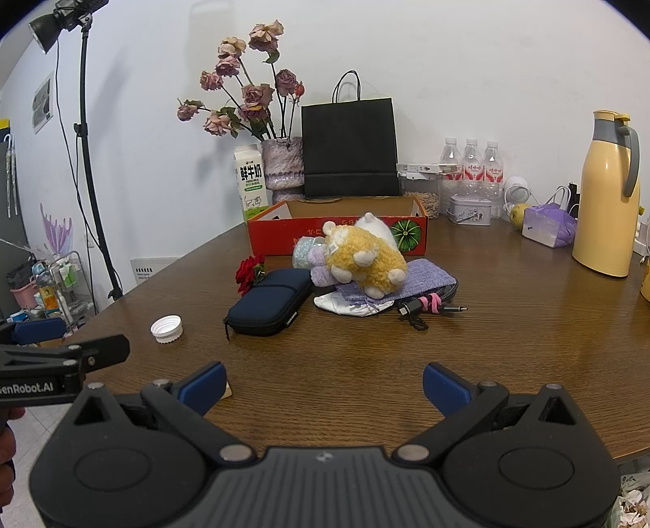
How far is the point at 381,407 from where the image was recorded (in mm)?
223

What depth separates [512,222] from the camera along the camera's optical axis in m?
0.64

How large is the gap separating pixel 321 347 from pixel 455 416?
23.9 centimetres

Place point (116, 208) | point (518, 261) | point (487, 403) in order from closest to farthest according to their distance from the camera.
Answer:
point (487, 403) → point (518, 261) → point (116, 208)

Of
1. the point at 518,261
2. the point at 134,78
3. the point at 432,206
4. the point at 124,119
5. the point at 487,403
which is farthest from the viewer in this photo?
the point at 124,119

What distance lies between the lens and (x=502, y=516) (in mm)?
33

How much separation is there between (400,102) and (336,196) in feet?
1.13

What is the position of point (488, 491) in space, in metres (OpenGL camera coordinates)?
(0.029, -0.036, -0.040)

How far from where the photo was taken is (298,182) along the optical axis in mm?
796

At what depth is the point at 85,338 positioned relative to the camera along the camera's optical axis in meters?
0.34

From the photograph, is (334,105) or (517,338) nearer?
(517,338)

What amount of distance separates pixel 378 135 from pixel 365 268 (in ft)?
1.75

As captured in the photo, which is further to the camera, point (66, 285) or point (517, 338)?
point (66, 285)

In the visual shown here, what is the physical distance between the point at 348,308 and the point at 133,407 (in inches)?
11.24

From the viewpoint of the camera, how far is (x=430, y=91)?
2.218 ft

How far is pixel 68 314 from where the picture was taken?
1.29 metres

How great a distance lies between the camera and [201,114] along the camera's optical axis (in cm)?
86.8

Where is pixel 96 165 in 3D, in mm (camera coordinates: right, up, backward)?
(-1131, 631, -1067)

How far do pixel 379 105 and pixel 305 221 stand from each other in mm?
402

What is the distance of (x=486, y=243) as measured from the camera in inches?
21.69

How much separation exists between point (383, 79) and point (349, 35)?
0.594 feet

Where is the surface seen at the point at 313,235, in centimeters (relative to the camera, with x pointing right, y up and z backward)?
(-2.3, 10.2, -52.9)

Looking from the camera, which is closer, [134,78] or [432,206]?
[432,206]
